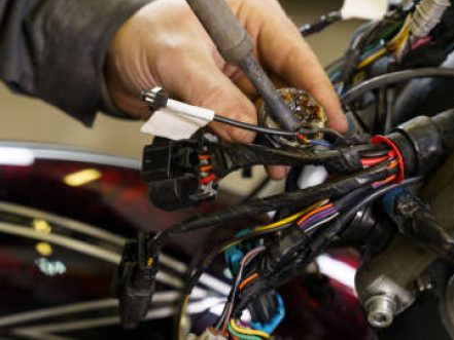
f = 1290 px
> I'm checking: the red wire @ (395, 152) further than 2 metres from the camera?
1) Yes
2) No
2)
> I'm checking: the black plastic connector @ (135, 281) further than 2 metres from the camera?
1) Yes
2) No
2)
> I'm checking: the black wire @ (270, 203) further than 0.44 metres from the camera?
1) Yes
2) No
1)
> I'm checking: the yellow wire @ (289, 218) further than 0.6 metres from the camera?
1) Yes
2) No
1)
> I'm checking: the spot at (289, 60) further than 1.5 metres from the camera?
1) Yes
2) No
2)
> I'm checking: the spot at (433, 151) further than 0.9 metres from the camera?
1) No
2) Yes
1)
